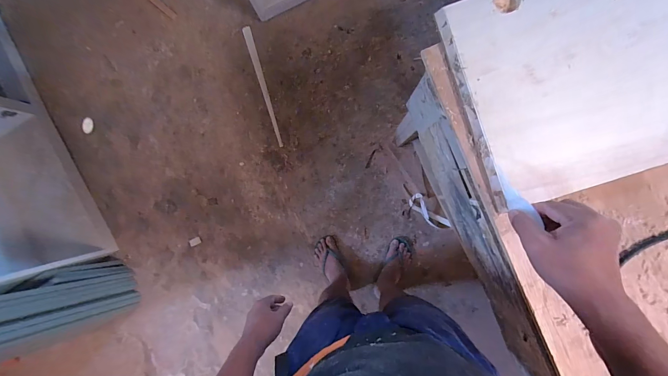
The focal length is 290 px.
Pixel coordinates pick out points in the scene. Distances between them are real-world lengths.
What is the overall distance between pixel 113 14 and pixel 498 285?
6.146ft

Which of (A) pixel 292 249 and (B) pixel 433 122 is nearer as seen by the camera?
(B) pixel 433 122

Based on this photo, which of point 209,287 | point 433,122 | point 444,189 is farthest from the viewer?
point 209,287

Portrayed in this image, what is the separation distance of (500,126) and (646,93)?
8.16 inches

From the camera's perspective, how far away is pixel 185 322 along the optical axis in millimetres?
1421

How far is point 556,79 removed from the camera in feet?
1.411

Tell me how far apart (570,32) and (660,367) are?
0.426 metres

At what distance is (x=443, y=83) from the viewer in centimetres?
46.0

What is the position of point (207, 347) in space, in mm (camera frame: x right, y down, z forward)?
(-610, 765, 1407)

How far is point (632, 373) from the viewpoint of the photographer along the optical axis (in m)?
0.269

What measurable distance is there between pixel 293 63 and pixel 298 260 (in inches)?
35.00

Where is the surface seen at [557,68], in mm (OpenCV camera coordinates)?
(328, -176, 429)

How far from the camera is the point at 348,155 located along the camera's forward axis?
1.293m

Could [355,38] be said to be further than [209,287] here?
No

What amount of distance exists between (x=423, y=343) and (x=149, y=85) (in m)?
1.518

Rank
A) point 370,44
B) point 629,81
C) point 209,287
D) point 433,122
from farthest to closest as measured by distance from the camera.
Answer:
1. point 209,287
2. point 370,44
3. point 433,122
4. point 629,81

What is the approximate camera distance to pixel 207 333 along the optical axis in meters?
1.412

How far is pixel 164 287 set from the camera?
1406 millimetres

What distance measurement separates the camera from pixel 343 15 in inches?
50.16

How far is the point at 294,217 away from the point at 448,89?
98.1 centimetres

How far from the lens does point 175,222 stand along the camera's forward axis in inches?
53.60

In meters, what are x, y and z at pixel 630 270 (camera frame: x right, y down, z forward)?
(0.445, 0.124, 0.440)

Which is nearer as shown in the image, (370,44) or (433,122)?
(433,122)
